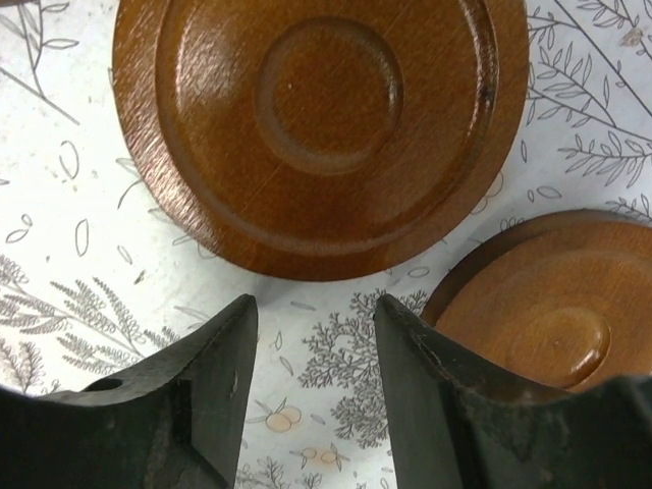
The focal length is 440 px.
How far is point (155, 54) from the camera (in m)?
0.113
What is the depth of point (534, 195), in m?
0.146
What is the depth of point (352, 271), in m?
0.144
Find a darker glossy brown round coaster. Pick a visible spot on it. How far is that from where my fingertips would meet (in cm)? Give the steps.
Where the fingertips would meet: at (315, 303), depth ≈ 14.9 cm
Darker glossy brown round coaster: at (321, 114), depth ≈ 12.3 cm
Forward = object depth - fingertip depth = 12.3 - 14.9 = -2.6 cm
Right of the fingertips ≈ 0.2 cm
Down from the fingertips ≈ -5.6 cm
Straight-line distance = sqrt(forward^2 + right^2 + down^2) = sqrt((-2.6)^2 + 0.2^2 + (-5.6)^2) = 6.2 cm
